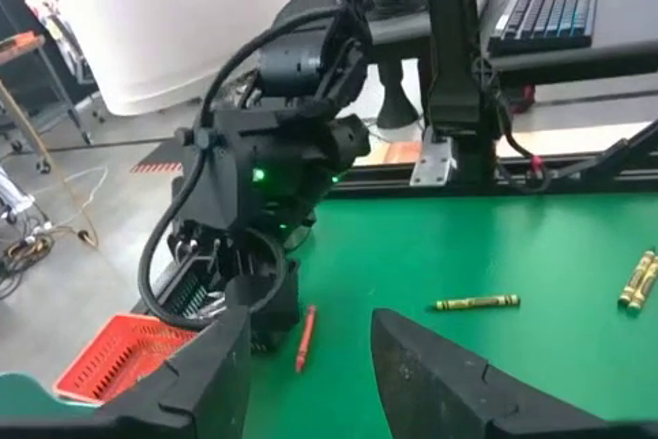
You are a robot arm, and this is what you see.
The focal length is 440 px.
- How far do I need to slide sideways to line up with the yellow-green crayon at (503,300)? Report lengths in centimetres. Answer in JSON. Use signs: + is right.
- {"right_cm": 22.4}
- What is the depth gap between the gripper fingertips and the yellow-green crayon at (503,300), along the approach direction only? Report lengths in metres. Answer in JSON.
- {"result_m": 0.306}
